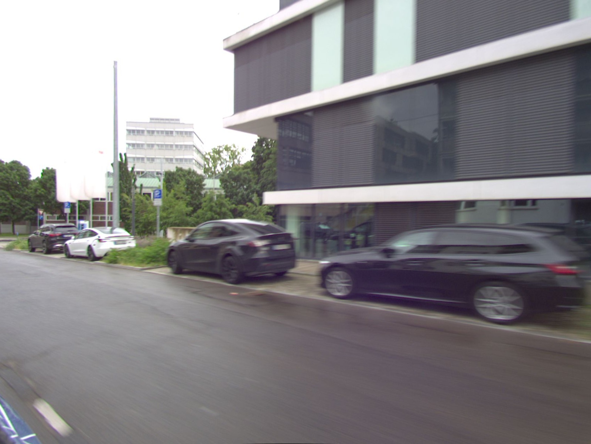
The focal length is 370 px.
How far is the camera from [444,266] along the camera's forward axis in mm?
5974

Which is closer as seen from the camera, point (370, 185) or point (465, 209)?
point (465, 209)

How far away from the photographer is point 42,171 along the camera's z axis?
57.1 metres

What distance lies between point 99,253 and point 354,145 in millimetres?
11424

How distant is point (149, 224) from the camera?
132 feet

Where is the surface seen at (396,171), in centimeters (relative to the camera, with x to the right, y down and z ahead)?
(327, -160, 1201)

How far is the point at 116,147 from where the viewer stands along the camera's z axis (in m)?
19.8

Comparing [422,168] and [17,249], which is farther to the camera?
[17,249]

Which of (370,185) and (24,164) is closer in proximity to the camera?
(370,185)

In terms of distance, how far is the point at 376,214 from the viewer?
12.5 meters

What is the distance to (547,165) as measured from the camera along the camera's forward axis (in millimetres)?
9381

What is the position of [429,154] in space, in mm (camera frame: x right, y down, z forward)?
(4088, -1999, 11305)

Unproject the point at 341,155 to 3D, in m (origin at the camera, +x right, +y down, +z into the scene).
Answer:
(1.68, -2.32, 13.38)

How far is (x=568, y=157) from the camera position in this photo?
9.11 meters

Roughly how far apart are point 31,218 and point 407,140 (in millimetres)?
68477

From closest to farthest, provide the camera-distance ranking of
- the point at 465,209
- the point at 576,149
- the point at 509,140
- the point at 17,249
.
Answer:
the point at 576,149
the point at 509,140
the point at 465,209
the point at 17,249

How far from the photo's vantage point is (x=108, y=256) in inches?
572

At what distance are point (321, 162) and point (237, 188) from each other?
45042 mm

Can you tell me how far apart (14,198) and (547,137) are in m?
74.2

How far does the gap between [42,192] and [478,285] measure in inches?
2497

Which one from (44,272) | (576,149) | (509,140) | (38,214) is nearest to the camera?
(576,149)

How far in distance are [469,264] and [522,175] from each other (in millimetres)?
5557

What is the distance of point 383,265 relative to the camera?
6.65m
